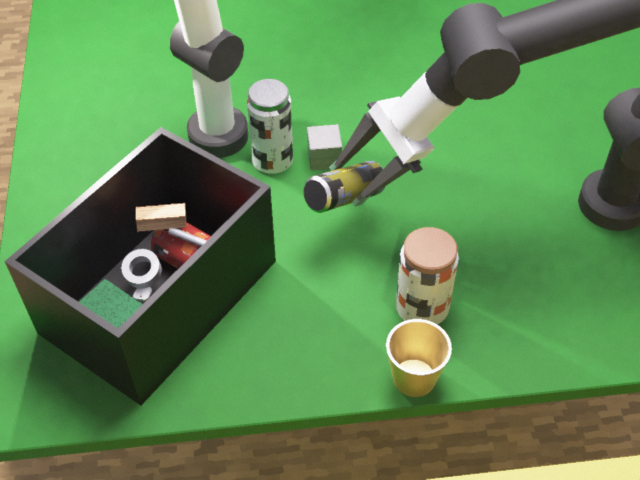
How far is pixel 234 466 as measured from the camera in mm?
1959

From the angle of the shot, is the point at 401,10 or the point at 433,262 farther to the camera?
the point at 401,10

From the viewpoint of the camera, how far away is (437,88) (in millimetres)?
1150

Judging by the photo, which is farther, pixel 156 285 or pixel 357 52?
pixel 357 52

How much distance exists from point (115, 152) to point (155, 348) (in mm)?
463

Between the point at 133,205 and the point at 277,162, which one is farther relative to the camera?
the point at 277,162

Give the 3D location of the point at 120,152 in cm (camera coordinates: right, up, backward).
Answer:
(-33.4, 14.6, -152.5)

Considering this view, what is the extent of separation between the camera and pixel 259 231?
1283 millimetres

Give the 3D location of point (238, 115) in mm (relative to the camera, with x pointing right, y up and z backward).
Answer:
(-137, 209, -1528)

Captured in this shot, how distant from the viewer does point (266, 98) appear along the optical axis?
1381mm

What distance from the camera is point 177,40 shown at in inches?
54.07

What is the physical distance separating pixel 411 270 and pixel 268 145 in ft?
1.164

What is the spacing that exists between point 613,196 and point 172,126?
2.404 feet

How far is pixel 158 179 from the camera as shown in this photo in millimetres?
1361

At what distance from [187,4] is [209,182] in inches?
9.96

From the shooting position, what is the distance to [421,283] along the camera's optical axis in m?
1.217

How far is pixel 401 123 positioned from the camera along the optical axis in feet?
3.941
